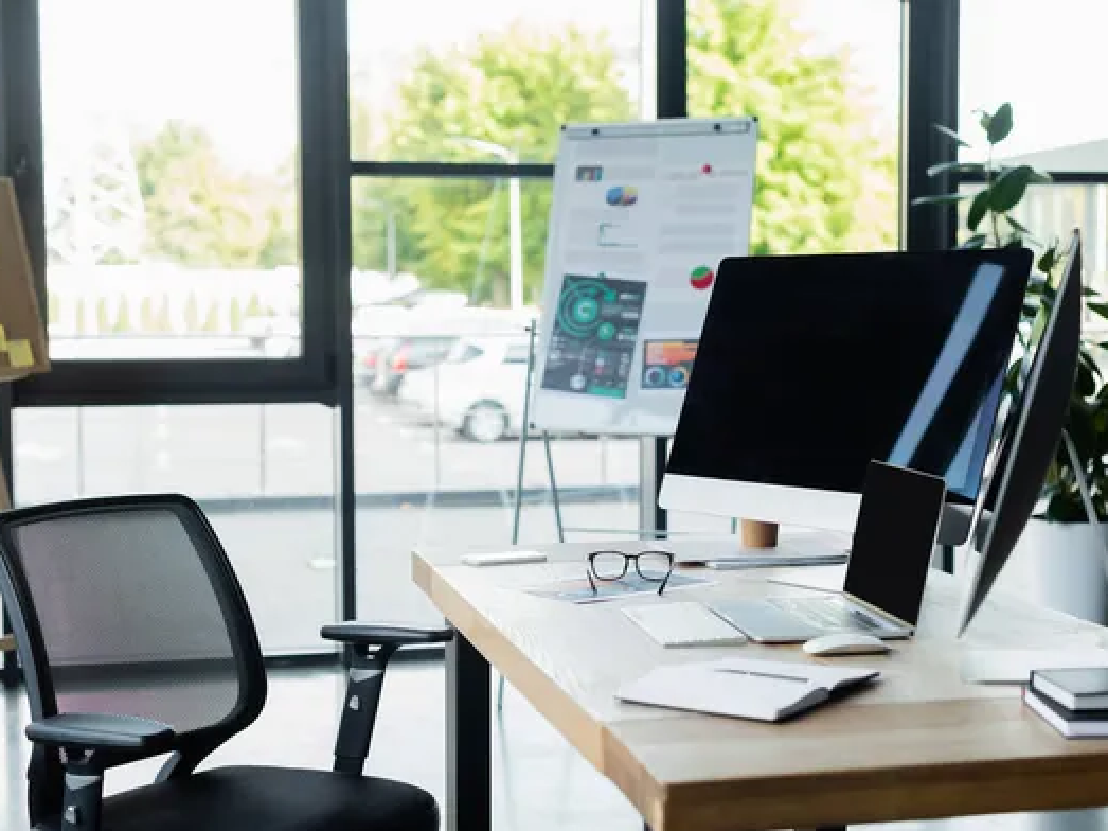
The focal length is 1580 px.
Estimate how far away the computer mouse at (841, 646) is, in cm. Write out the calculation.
Endpoints: (802, 648), (888, 645)
True size: about 10.9 cm
Size in pixels = sqrt((888 - 802)^2 + (648 - 645)^2) = 86 px
Distance = focal length * true size / size in pixels = 1580 * 10.9 / 86 = 200.3 cm
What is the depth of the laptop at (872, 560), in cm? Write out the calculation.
Endpoints: (751, 641), (938, 476)
True size: about 34.3 cm
Size in pixels = sqrt((938 - 751)^2 + (641 - 476)^2) = 249 px
Distance = focal length * true size / size in pixels = 1580 * 34.3 / 249 = 217.6 cm
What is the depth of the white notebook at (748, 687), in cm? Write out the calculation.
Endpoints: (618, 697), (879, 674)
True size: about 29.2 cm
Size in pixels = sqrt((879 - 618)^2 + (697 - 674)^2) = 262 px
Distance = focal length * true size / size in pixels = 1580 * 29.2 / 262 = 176.1 cm
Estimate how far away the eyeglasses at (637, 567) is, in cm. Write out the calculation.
Endpoints: (587, 569), (674, 569)
True size: about 14.6 cm
Size in pixels = 674 - 587 = 87 px
Distance = focal length * true size / size in pixels = 1580 * 14.6 / 87 = 265.1 cm
